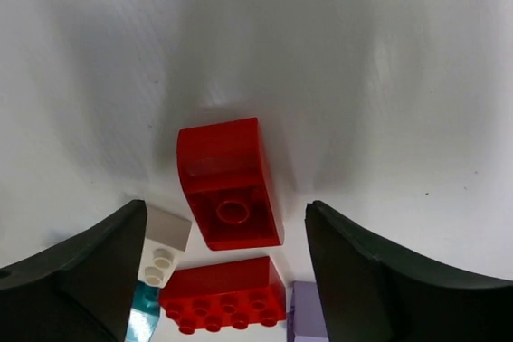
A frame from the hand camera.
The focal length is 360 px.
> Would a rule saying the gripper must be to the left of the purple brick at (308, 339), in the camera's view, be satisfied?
yes
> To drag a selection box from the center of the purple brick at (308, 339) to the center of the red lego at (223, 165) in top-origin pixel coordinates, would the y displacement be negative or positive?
negative
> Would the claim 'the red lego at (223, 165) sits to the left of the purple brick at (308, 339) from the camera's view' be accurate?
yes
